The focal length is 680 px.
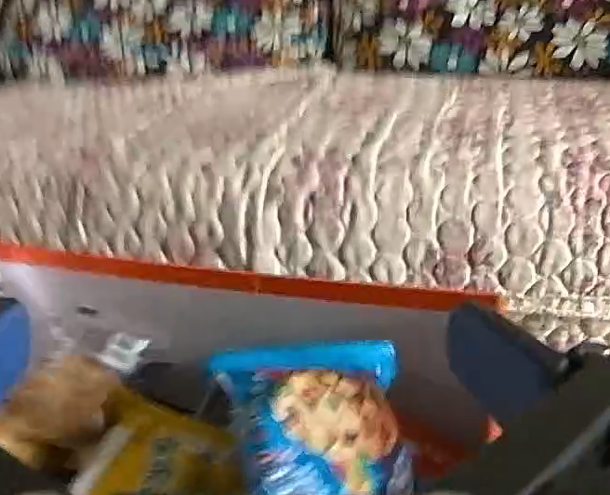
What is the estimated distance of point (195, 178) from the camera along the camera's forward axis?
828 millimetres

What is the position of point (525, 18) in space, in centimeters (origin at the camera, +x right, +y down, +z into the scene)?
(39.9, -39.4, 114.1)

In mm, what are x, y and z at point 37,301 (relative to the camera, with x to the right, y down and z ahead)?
(-152, 34, 377)

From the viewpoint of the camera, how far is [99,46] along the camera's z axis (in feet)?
4.253

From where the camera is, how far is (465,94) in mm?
1031

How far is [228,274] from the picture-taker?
1.101 ft

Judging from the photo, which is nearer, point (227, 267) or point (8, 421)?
point (8, 421)

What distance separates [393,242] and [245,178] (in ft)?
0.629

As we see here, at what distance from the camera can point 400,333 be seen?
12.52 inches

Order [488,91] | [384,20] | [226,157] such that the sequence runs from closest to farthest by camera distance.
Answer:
1. [226,157]
2. [488,91]
3. [384,20]

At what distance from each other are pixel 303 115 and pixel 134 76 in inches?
17.63

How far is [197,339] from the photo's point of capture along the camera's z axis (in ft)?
1.158

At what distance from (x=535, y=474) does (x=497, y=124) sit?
874mm

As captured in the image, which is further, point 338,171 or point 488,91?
point 488,91

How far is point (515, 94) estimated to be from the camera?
1.029 metres

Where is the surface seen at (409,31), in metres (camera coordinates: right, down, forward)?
(0.191, -0.382, 1.189)

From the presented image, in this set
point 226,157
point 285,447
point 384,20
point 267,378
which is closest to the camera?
point 285,447

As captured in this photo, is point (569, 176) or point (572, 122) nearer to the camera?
point (569, 176)

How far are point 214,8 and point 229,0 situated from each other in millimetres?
34

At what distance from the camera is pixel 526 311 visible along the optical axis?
2.500 feet

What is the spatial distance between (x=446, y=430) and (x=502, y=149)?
22.09 inches

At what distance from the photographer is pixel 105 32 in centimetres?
131.0

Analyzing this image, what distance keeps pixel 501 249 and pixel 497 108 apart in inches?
11.86
